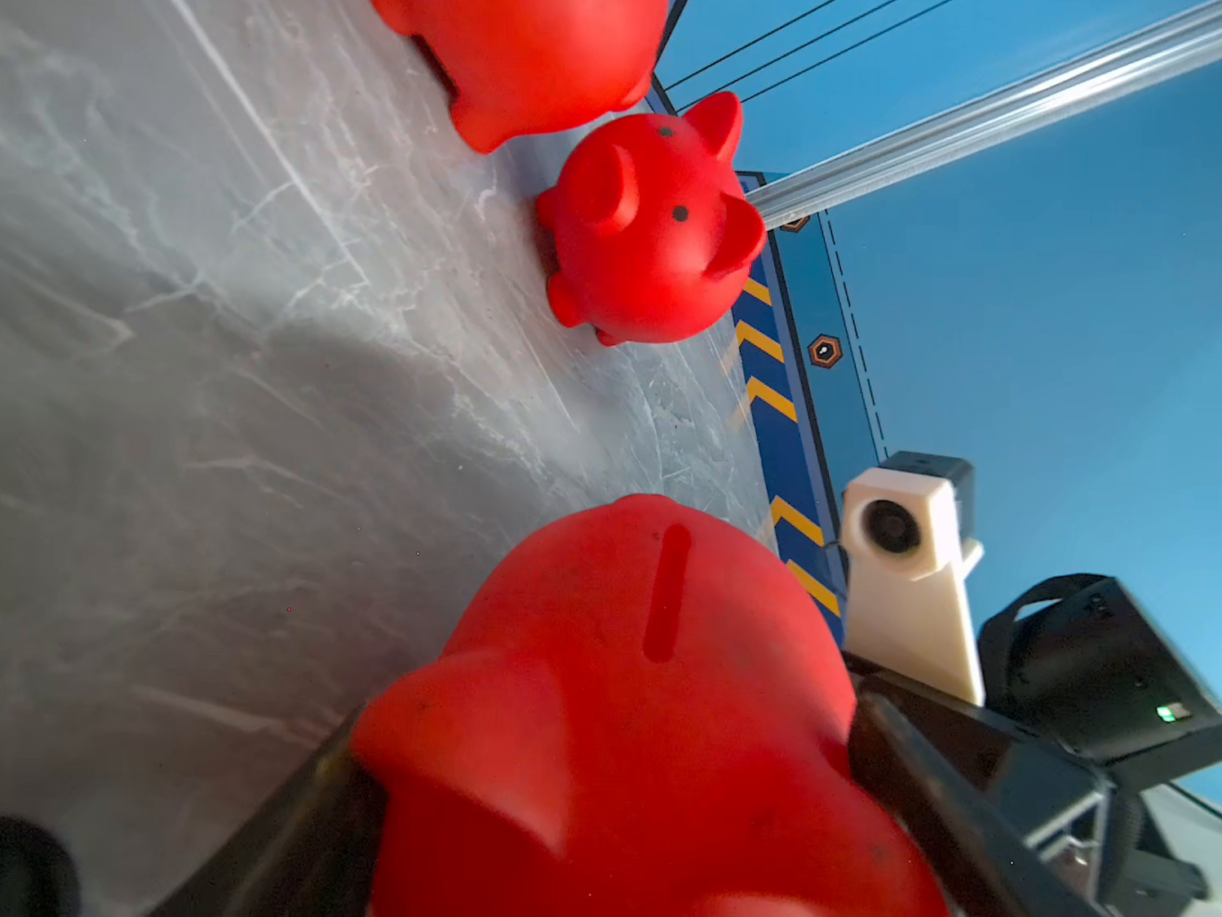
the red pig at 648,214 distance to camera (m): 0.238
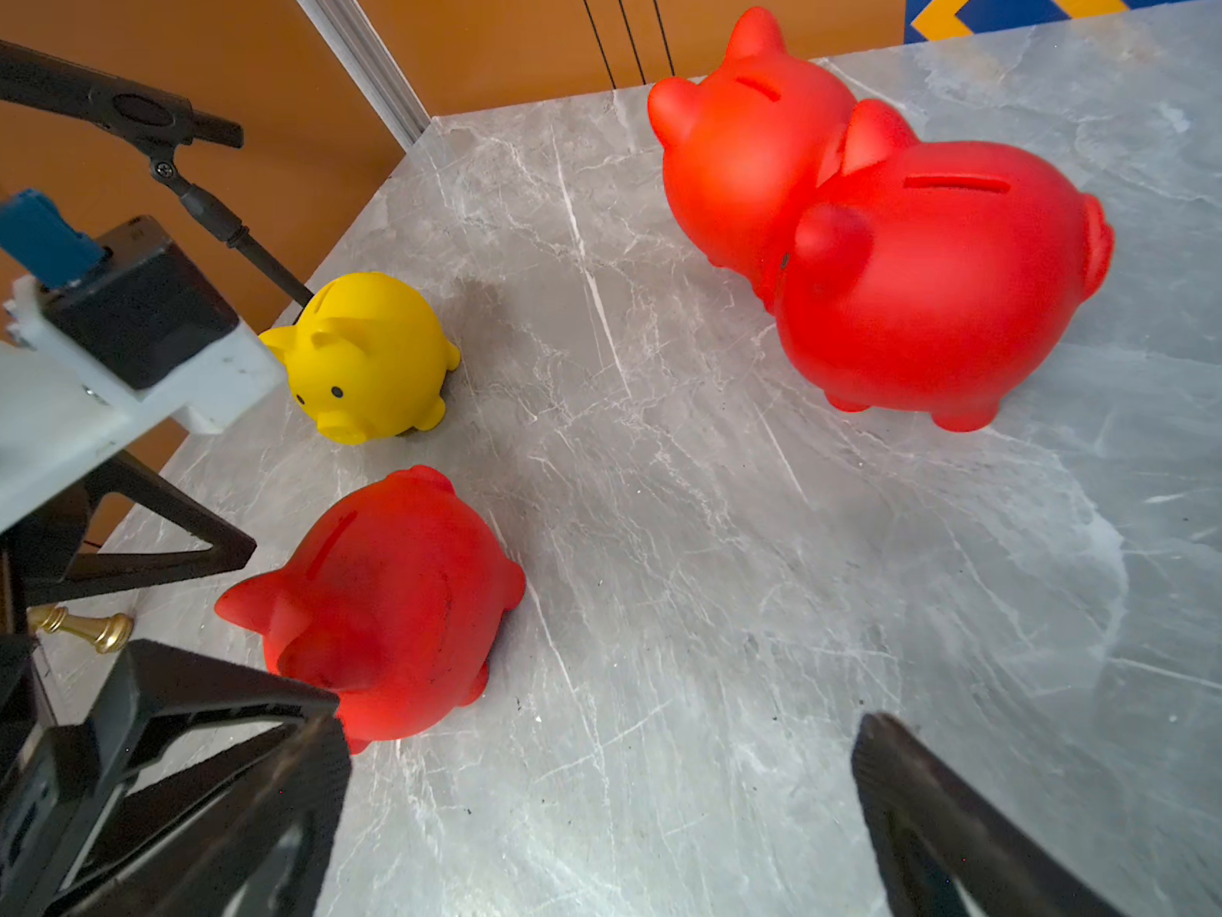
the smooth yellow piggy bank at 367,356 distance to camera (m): 0.331
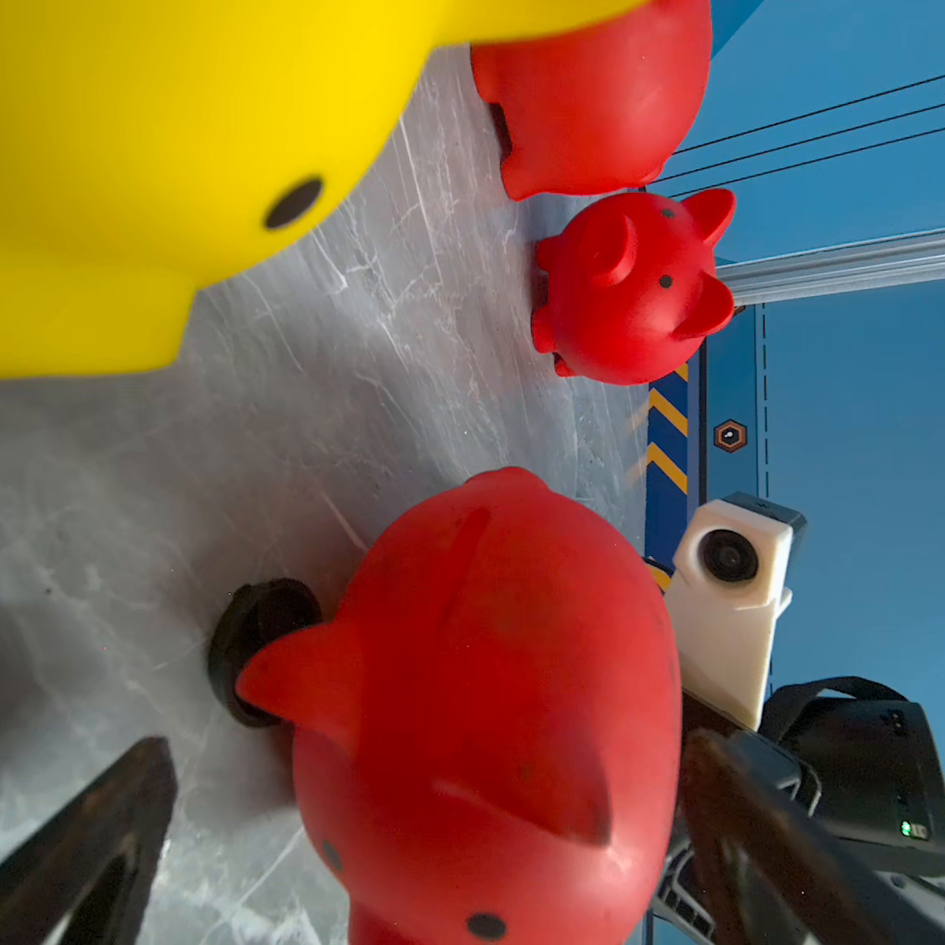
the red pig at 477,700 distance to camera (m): 0.100
